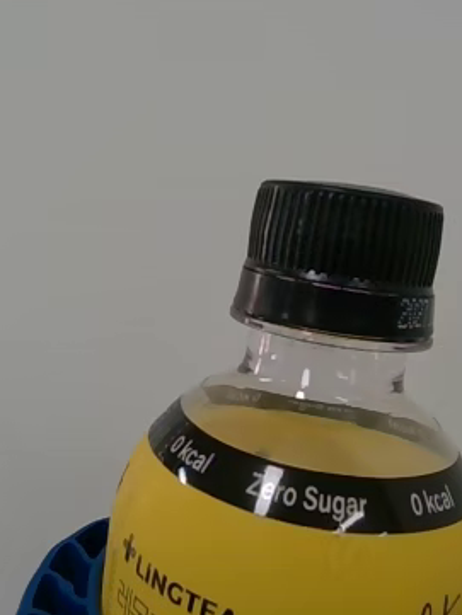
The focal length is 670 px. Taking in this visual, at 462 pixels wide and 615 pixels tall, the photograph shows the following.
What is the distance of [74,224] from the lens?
302mm

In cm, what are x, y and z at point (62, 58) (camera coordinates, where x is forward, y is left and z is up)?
(29.9, 7.6, 11.2)

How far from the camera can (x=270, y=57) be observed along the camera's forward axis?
0.287 meters

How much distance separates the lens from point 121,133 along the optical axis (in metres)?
0.298

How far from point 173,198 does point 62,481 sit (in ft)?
0.468

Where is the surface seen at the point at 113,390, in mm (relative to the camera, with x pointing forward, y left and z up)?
(306, 54, -38)

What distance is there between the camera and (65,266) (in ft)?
0.995

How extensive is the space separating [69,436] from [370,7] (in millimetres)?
232

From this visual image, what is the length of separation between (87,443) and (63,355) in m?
0.043

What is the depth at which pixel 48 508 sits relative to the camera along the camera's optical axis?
1.050 ft

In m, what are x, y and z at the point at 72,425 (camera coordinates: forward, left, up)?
(0.311, 0.074, -0.055)

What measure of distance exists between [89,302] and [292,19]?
0.152 metres

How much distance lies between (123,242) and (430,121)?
0.464 feet

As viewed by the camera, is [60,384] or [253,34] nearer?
[253,34]

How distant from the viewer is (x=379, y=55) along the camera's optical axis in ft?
0.916

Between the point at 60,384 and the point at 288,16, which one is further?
the point at 60,384

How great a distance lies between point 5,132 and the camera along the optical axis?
304mm

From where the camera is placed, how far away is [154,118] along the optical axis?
0.296m

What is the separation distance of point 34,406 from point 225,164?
0.467 ft

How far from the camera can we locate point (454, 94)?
0.274 meters
